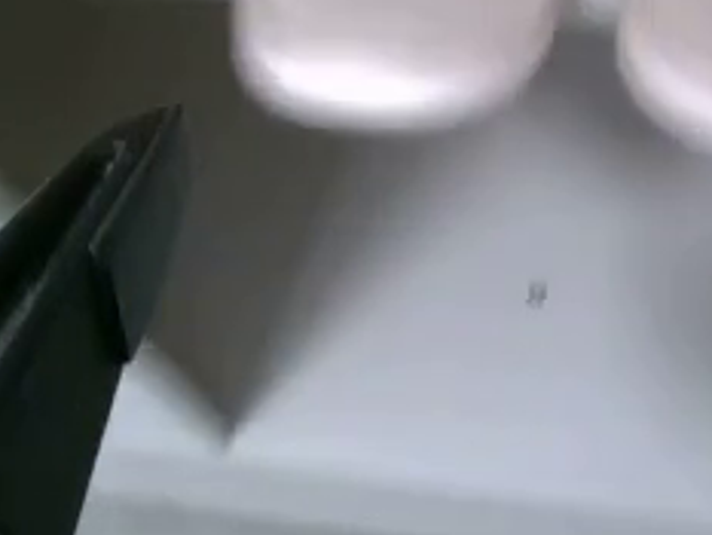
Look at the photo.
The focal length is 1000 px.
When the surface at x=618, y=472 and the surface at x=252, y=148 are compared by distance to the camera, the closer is the surface at x=618, y=472.
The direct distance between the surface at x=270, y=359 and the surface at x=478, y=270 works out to 0.09 m.
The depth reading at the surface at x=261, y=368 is 0.43 m.
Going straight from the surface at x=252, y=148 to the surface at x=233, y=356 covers 0.10 m.
